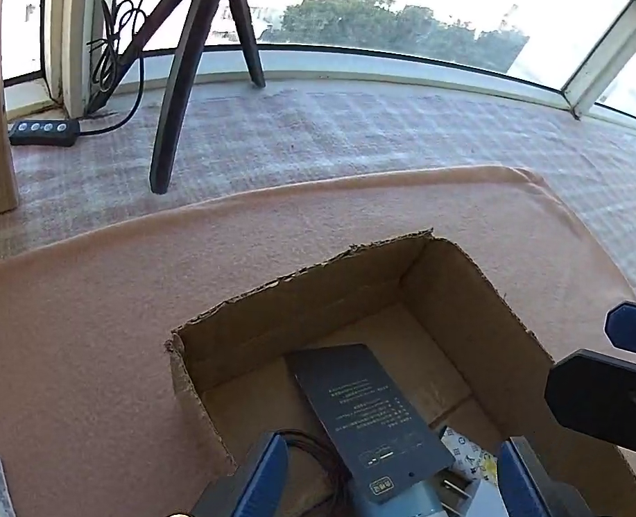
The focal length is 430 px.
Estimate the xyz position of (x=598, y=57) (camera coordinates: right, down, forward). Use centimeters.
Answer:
(54.5, -45.0, 67.8)

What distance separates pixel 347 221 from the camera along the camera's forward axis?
0.326 meters

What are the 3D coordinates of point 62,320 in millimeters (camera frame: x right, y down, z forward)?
(-151, 29, 216)

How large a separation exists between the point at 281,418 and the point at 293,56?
0.411 m

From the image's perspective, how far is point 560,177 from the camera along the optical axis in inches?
20.64

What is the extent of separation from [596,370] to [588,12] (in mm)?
834

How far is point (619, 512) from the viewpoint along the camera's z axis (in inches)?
6.79

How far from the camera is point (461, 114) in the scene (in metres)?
0.538

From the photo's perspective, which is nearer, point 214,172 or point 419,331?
point 419,331

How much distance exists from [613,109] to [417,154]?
36.48 inches

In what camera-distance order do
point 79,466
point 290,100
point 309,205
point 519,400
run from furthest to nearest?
point 290,100
point 309,205
point 519,400
point 79,466

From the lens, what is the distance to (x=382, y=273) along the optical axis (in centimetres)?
24.7

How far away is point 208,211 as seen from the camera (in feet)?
0.965

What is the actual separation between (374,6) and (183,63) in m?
0.314

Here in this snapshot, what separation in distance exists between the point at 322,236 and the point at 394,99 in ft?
0.917

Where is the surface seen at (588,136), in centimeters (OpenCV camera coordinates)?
(53.2, -27.4, 72.2)

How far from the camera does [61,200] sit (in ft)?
0.896

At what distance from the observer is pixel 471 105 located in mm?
574

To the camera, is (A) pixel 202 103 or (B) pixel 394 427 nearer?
(B) pixel 394 427

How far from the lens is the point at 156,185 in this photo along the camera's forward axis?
29.8cm

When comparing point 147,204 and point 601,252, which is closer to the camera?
point 147,204

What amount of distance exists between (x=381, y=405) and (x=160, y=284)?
0.487 ft

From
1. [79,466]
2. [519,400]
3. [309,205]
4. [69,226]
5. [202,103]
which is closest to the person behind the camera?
[79,466]
